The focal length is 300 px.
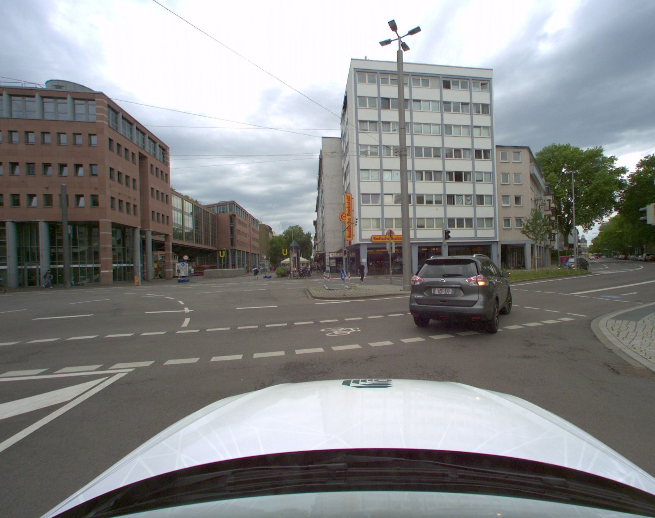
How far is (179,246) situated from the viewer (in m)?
67.4

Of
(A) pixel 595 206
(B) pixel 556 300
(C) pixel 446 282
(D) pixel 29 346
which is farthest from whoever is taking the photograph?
(A) pixel 595 206

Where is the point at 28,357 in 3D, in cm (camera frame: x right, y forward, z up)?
(-513, 593, -169)

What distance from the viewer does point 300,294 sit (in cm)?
1758

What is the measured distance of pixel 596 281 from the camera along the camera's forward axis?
15.9 meters

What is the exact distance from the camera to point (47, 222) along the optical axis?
3527 centimetres

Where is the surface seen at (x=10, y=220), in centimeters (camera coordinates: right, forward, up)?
(-3147, 3478, 383)

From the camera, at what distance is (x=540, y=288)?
46.4 feet

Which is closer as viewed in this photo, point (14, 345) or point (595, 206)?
point (14, 345)

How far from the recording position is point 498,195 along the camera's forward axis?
3574 cm

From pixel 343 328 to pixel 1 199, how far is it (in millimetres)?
43770

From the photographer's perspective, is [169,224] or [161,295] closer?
[161,295]

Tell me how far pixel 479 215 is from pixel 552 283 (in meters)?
21.0

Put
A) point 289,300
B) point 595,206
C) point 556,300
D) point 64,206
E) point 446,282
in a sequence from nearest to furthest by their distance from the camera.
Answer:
point 446,282, point 556,300, point 289,300, point 64,206, point 595,206

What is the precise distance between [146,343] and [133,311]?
19.9ft

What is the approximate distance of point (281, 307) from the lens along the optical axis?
1152cm

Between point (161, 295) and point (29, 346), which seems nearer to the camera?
point (29, 346)

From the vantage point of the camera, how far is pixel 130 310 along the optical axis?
11783 millimetres

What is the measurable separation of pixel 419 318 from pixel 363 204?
97.1 feet

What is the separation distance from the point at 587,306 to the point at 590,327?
3.76 meters

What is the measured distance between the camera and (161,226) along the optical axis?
155 ft

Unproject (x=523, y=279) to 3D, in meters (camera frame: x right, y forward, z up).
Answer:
(12.56, 17.92, -1.31)

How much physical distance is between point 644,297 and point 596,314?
18.3 feet
